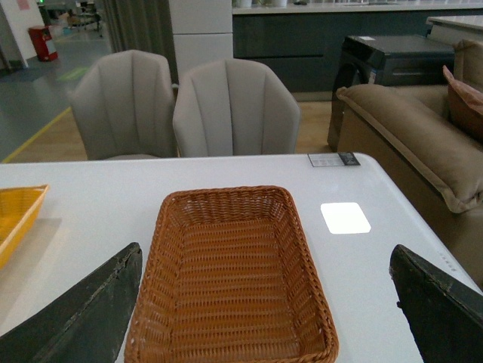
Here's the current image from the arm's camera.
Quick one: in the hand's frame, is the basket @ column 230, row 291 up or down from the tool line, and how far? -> 0.304 m down
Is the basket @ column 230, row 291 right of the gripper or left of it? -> left
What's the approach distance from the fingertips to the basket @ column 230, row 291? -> 0.243 m
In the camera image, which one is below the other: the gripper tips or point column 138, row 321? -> point column 138, row 321
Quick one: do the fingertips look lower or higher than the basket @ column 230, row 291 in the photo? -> higher
